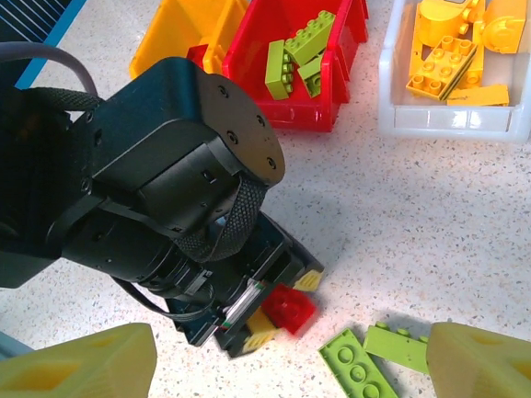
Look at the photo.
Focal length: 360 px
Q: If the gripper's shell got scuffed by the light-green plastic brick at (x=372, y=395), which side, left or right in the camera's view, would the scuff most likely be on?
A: Right.
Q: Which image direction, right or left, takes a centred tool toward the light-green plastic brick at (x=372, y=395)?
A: Right.
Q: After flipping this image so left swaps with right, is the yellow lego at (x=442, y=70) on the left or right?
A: Left.
